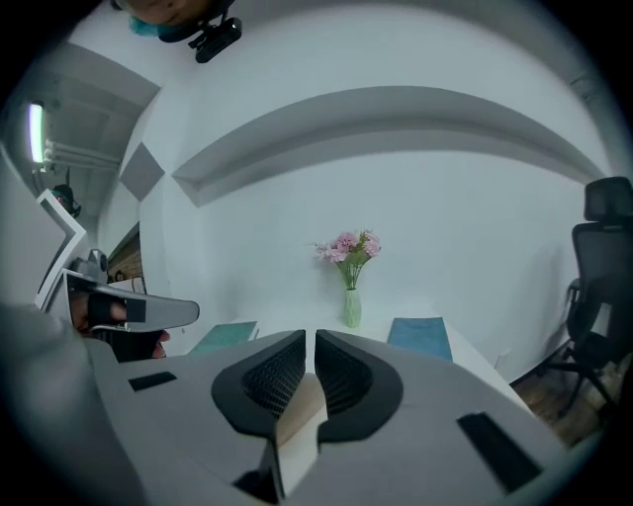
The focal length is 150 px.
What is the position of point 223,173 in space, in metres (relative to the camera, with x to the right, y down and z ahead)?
(-0.410, -0.378, 0.563)

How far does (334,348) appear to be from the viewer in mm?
80

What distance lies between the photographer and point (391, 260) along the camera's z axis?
17.68 inches

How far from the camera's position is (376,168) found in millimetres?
428

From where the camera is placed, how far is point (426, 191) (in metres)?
0.397

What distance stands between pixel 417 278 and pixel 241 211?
2.274 feet

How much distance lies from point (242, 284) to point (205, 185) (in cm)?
51.8

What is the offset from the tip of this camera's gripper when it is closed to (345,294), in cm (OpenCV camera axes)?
(10.3, 5.9, 33.3)

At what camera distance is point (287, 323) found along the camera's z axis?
0.522 meters

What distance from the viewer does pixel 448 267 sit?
40.4cm

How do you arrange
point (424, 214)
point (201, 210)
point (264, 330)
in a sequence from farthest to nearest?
point (201, 210), point (264, 330), point (424, 214)

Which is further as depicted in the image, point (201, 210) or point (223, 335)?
point (201, 210)

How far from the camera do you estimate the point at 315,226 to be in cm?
49.6

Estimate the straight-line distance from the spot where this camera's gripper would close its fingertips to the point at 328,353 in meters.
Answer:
0.028

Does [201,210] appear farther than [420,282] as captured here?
Yes

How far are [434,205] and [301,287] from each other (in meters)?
0.538

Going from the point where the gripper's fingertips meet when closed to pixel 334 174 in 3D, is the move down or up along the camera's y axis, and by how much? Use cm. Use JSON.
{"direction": "up", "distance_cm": 33.1}

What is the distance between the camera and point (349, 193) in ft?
1.502

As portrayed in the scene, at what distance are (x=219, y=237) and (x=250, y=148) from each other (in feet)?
1.306

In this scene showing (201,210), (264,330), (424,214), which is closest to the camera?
(424,214)

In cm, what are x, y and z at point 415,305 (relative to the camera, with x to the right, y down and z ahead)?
(34.9, 16.7, 44.1)

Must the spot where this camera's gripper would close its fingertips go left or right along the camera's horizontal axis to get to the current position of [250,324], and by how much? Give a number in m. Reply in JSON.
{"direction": "left", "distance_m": 0.218}

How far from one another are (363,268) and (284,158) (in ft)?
1.600

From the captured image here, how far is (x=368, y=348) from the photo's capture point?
0.244 feet

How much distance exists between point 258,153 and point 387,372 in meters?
0.708

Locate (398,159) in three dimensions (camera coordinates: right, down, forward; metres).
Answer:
(0.279, -0.325, 0.407)

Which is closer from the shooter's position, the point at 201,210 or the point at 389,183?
the point at 389,183
